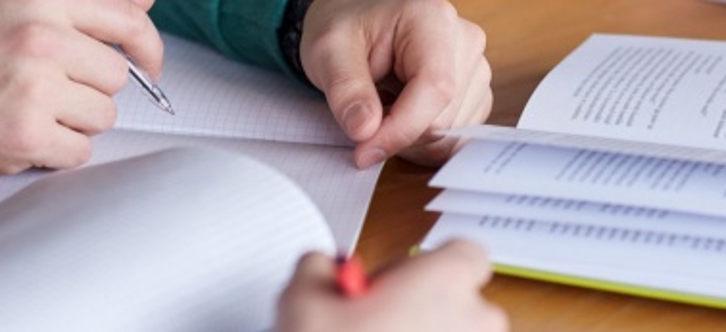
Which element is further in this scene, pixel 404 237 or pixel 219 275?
pixel 404 237

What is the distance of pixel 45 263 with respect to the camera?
2.32 feet

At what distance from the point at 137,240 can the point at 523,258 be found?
0.21 meters

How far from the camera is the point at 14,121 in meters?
0.94

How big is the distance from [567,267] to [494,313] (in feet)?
0.55

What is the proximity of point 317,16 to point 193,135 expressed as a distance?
4.5 inches

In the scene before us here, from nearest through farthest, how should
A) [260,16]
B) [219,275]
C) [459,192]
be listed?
[219,275] → [459,192] → [260,16]

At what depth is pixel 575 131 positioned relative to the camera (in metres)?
0.94

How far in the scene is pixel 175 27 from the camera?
120 centimetres

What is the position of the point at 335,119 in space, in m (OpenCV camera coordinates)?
(-0.02, -0.03, 1.03)

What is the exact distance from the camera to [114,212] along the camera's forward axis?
29.1 inches

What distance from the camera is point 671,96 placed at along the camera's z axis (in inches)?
38.7

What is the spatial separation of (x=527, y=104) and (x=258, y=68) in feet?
0.75

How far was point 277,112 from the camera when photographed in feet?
3.43

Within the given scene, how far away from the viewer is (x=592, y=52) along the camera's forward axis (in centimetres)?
107

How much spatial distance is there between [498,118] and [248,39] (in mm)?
184

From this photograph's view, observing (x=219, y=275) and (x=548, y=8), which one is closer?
(x=219, y=275)

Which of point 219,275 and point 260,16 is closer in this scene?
point 219,275

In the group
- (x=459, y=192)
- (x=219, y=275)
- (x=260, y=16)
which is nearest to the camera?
(x=219, y=275)

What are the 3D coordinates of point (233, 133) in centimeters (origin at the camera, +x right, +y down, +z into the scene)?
(-8, -2, 102)

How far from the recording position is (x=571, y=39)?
3.89 feet

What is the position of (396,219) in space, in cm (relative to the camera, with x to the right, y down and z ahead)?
(2, 3, 92)

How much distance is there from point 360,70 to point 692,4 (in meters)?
0.39
